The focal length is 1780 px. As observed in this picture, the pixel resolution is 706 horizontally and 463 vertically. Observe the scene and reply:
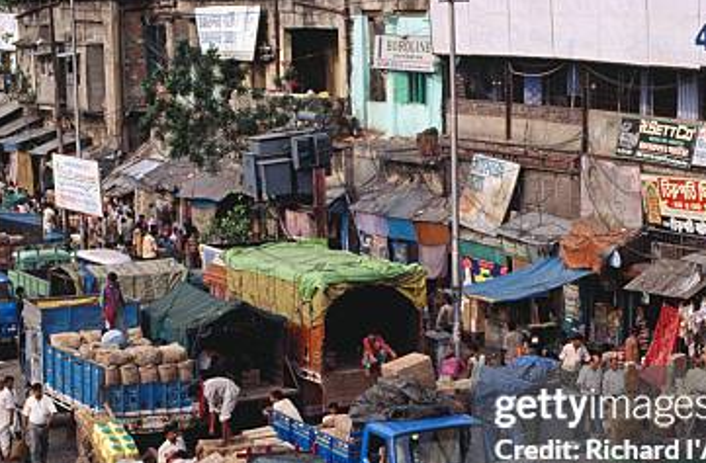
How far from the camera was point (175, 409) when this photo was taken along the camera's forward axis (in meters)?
26.1

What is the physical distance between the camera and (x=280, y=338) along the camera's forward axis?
28.7 m

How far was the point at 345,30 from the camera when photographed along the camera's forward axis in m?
44.2

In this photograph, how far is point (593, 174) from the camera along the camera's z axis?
1329 inches

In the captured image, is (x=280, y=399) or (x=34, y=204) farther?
(x=34, y=204)

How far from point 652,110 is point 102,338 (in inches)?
436

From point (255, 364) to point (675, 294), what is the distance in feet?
23.3

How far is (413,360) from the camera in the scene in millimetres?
27287

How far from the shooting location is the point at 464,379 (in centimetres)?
2771

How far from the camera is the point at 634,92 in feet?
108

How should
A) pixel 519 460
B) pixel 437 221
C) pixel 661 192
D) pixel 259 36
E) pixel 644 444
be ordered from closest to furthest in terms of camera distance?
1. pixel 519 460
2. pixel 644 444
3. pixel 661 192
4. pixel 437 221
5. pixel 259 36

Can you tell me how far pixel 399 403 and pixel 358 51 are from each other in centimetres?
2268

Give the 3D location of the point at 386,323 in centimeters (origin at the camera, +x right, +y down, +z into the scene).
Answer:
(54, 150, 2912)

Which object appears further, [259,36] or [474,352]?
[259,36]

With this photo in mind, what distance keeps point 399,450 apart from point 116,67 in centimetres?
3852

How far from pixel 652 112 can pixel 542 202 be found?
12.4 feet

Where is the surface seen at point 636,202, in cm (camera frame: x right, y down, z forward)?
(512, -53, 3226)

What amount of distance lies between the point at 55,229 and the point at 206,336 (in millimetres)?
22174

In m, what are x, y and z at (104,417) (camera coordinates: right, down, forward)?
(-3.53, 2.64, 25.34)

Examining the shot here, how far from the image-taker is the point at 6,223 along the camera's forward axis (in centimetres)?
4506

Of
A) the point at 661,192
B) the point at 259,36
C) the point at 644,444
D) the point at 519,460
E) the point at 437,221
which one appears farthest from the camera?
the point at 259,36

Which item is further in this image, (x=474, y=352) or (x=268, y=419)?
(x=474, y=352)

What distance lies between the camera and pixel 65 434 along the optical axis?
97.6ft
